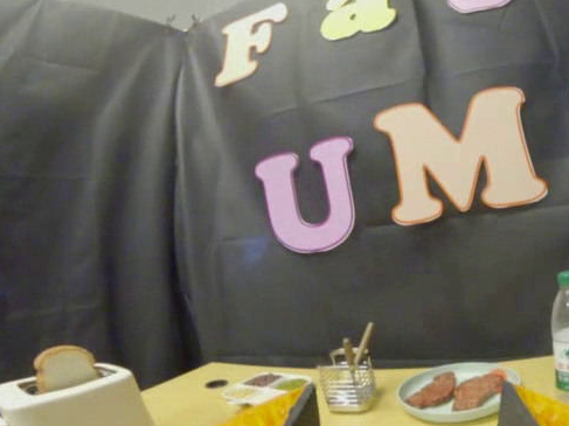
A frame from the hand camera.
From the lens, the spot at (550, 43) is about 0.67 m away.
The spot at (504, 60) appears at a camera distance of 0.74 m.
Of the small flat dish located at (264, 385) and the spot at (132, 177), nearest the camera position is the small flat dish located at (264, 385).
